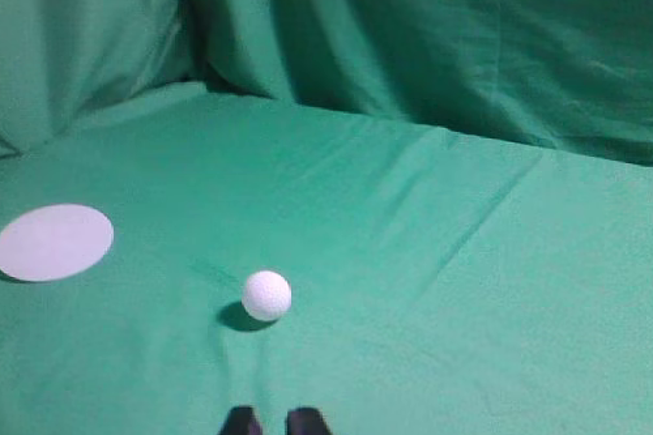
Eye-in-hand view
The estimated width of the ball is 1.5 inches.
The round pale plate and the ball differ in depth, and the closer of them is the ball.
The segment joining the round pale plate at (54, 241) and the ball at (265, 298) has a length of 10.9 inches.
